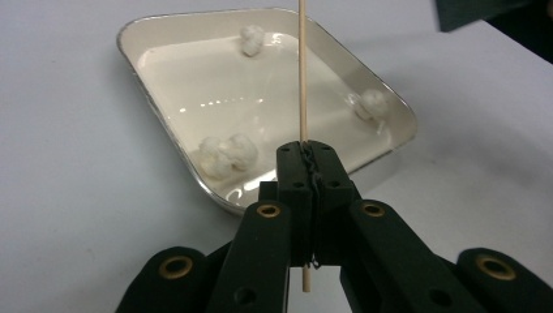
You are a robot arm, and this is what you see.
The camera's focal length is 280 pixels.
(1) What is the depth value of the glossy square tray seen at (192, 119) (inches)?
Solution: 6.2in
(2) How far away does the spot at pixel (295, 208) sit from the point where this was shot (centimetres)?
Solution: 7.3cm
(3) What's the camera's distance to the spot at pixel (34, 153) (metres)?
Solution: 0.125m
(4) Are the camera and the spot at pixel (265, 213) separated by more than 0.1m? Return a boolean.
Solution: false
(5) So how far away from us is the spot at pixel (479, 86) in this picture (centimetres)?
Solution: 28.2cm
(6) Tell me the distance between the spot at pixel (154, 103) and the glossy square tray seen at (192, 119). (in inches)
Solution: 1.0in
